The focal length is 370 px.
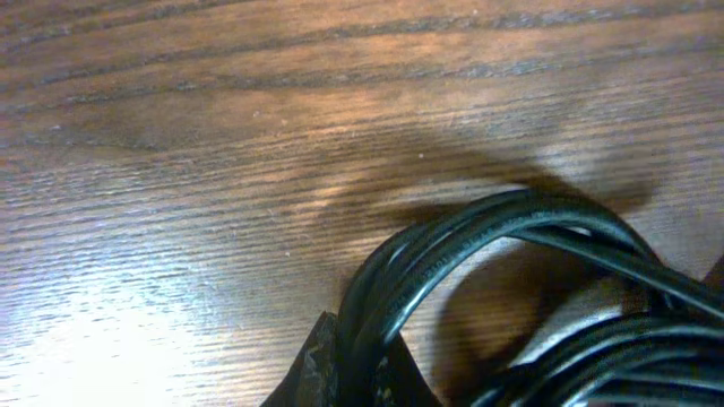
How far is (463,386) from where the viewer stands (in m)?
0.109

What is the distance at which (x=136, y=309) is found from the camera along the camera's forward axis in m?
0.103

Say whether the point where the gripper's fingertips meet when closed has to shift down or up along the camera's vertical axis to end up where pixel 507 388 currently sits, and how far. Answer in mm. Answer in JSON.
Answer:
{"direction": "down", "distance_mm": 18}

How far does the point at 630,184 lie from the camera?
0.314ft

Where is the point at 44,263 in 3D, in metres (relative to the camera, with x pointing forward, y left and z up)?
(0.098, 0.086, -0.016)

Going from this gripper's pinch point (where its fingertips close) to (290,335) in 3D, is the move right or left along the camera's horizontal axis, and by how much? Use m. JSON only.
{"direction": "left", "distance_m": 0.020}

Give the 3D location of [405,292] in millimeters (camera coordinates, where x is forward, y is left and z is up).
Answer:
(79, -9, -19)

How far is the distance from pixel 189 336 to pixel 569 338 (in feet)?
0.351

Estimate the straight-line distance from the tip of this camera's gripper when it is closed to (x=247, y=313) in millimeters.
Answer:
33

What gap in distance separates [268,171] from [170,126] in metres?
0.026

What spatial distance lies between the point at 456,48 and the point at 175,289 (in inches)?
3.80

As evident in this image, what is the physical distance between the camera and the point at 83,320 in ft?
0.339

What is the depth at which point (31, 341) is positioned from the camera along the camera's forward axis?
0.344ft

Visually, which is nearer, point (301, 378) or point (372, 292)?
point (301, 378)

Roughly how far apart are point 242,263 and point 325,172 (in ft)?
0.112

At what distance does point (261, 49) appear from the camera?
8.5 cm

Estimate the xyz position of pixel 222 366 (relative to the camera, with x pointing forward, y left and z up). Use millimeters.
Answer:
(109, 42, -49)

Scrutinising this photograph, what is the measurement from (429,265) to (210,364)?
0.244 ft

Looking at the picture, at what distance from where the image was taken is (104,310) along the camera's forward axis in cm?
10.3

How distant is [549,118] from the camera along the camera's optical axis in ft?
0.296

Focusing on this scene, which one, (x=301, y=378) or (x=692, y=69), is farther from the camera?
(x=692, y=69)

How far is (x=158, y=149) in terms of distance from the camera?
9.1 centimetres

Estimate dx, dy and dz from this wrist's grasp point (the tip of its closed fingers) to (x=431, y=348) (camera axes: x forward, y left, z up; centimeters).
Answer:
(1.1, -2.1, -0.8)
